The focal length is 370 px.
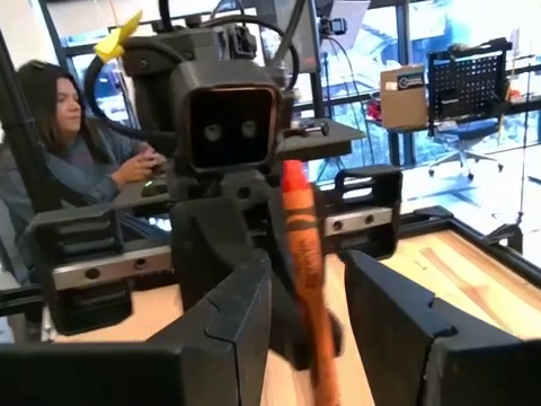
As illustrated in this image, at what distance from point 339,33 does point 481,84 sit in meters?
1.271

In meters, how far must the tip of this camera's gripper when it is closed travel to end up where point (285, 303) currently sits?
0.021

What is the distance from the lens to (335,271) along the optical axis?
25.02 inches

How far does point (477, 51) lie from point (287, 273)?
2.420 m

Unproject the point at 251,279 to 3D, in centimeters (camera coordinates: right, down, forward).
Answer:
(-0.4, 1.7, 8.3)

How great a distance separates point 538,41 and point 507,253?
4.094 meters

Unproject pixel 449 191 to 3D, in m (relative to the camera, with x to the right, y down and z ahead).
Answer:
(1.593, -0.105, 3.193)

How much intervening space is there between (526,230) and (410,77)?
131.8 centimetres

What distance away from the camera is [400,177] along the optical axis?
7.95 inches

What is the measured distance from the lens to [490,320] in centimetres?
45.6

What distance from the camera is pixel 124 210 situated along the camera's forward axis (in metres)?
1.056

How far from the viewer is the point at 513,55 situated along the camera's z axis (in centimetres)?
208.5

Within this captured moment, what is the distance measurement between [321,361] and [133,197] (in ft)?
3.565

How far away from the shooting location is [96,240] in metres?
0.165

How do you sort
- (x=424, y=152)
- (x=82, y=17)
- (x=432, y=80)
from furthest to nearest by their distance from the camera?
(x=424, y=152)
(x=82, y=17)
(x=432, y=80)

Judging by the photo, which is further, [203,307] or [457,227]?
[457,227]

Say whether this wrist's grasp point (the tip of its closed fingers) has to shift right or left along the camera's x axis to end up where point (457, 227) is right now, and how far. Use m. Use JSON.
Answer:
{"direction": "right", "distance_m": 0.348}

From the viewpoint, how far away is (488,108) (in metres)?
2.177

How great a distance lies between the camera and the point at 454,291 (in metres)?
0.526

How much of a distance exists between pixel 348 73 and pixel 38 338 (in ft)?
11.216

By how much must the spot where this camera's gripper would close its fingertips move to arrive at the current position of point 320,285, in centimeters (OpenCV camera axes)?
(0.2, 0.7, 0.1)

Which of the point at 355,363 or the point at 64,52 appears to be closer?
the point at 355,363

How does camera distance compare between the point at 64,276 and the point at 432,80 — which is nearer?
the point at 64,276

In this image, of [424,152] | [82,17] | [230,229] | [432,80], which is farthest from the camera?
[424,152]

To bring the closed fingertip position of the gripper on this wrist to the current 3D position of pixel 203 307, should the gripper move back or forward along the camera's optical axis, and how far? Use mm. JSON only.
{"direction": "back", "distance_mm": 40}

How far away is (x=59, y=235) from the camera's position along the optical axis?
0.158 metres

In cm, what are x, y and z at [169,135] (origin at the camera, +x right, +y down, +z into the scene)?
(-6.2, -4.2, 22.7)
